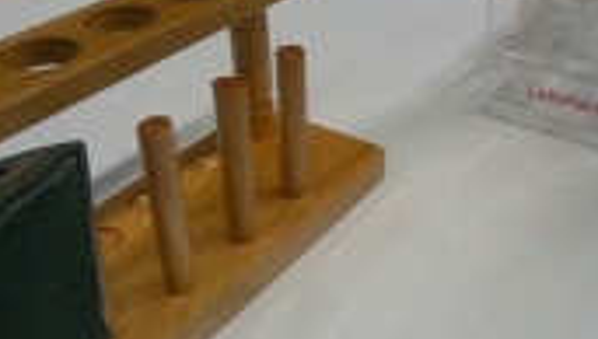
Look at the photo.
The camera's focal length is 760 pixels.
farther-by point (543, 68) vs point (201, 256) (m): 0.070
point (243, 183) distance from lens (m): 0.246
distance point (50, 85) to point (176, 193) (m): 0.044
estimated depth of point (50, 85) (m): 0.207
